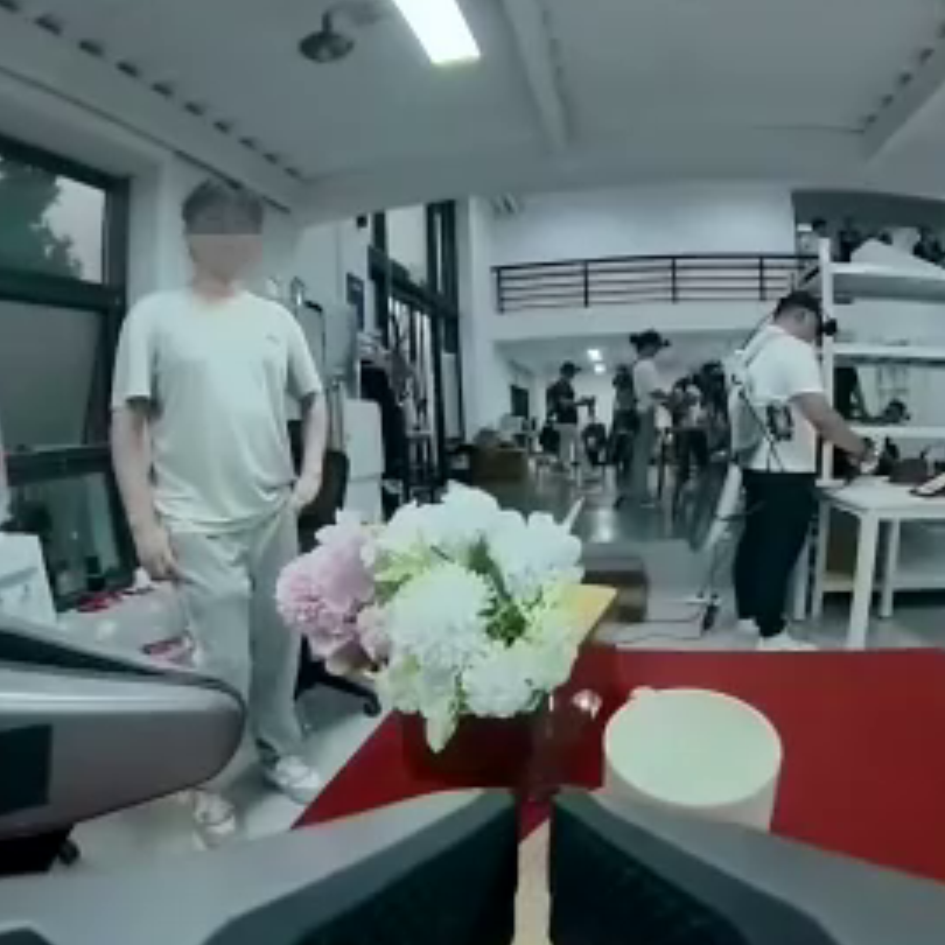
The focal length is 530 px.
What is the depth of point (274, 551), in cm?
137.1
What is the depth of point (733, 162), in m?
2.791
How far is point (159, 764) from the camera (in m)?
0.108
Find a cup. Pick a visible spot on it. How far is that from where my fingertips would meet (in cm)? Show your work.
Where the fingertips would meet: pixel (513, 788), depth ≈ 10.7 cm
Cup: pixel (691, 754), depth ≈ 22.5 cm
Forward = object depth − fingertip depth = 22.5 − 10.7 = 11.8 cm
Right of the fingertips ≈ 7.2 cm
Down from the fingertips ≈ 4.4 cm
Total distance = √(forward² + right² + down²) = √(11.8² + 7.2² + 4.4²) = 14.5 cm
